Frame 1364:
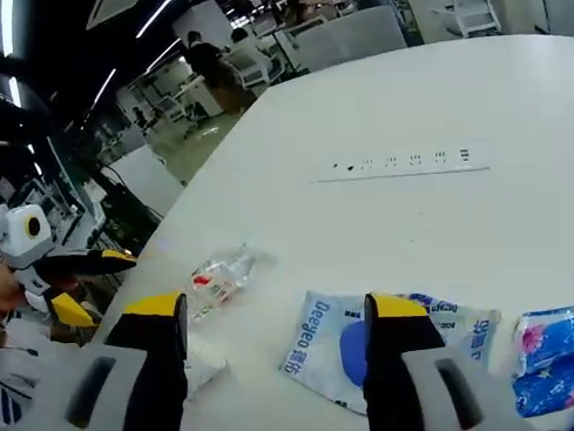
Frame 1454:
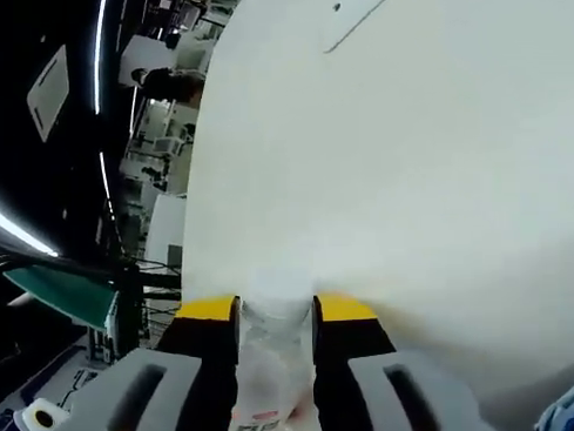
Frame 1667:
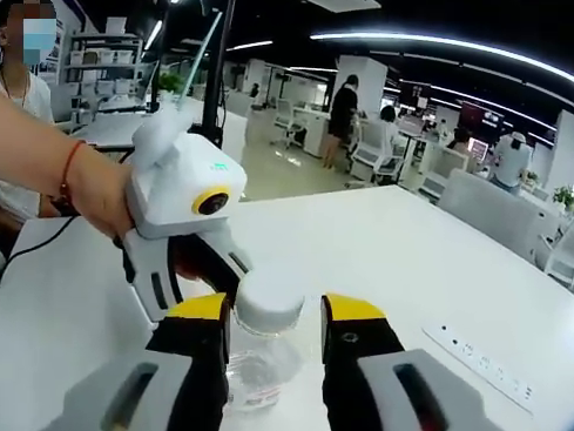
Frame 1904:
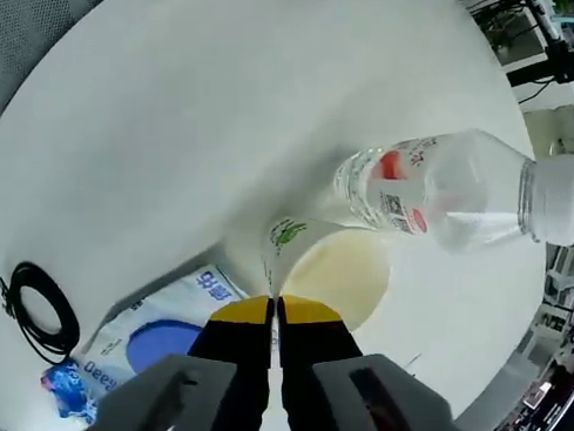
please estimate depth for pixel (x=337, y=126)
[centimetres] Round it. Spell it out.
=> twenty centimetres
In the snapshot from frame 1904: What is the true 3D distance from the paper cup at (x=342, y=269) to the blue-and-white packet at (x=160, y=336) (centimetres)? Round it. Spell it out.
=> sixteen centimetres
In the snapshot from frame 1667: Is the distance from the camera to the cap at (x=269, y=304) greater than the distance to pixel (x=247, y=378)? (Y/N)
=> N
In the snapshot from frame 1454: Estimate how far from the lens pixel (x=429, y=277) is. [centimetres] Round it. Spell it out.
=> eight centimetres
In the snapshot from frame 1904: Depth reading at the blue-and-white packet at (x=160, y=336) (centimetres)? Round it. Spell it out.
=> seventeen centimetres
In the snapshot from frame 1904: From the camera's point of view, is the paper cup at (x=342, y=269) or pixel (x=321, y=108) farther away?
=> pixel (x=321, y=108)
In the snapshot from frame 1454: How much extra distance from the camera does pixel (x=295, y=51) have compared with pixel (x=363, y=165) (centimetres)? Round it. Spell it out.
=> seven centimetres
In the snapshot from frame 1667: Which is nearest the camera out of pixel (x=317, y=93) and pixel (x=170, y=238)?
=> pixel (x=170, y=238)
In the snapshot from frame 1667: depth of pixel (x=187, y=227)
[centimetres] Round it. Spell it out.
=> sixteen centimetres
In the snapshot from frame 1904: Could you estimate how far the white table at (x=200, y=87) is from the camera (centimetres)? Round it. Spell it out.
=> sixteen centimetres
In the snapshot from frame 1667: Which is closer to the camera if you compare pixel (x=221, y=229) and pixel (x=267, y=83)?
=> pixel (x=221, y=229)
